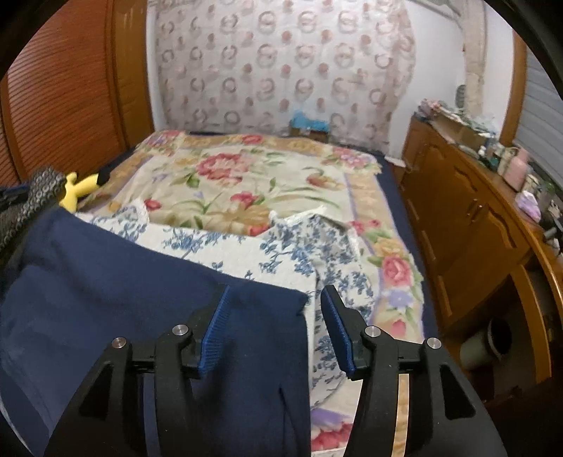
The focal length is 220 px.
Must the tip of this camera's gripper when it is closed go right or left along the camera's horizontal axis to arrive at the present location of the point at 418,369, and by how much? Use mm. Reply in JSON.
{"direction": "right", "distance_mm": 53}

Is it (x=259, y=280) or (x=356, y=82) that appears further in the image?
(x=356, y=82)

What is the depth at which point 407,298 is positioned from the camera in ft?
1.579

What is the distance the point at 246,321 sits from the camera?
168mm

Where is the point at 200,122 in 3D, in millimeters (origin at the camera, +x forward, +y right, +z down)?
(1799, -716, -1070)

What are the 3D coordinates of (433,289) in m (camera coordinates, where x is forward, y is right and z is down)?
(1.013, 0.943, 0.336)

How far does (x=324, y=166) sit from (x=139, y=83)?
1882 millimetres

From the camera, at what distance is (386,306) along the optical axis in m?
0.464

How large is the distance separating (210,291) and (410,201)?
5.790ft

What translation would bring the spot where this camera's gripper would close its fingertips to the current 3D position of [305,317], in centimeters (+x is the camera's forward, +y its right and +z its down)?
(4.6, 2.5, 3.6)

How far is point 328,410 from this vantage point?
0.957 feet

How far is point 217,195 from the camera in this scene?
76.0 centimetres

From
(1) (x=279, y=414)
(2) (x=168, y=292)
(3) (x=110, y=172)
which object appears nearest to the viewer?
(1) (x=279, y=414)

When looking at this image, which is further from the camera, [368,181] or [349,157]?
[349,157]

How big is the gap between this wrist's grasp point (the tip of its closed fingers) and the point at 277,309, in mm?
55

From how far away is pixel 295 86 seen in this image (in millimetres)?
1474

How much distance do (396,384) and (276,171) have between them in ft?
3.025

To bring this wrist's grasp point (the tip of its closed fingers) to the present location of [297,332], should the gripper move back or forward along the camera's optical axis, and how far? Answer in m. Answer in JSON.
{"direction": "forward", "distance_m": 0.034}

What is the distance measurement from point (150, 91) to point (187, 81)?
44.8cm

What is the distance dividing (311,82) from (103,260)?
181.8 centimetres

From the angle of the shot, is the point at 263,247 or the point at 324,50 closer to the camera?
the point at 263,247

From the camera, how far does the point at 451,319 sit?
760mm

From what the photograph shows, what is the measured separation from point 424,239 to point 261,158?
1.172 metres

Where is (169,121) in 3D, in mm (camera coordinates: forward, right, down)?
(1817, -1085, -1146)

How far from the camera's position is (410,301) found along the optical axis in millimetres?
475

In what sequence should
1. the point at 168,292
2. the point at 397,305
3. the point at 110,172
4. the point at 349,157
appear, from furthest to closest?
the point at 349,157
the point at 110,172
the point at 397,305
the point at 168,292

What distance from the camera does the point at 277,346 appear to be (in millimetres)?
154
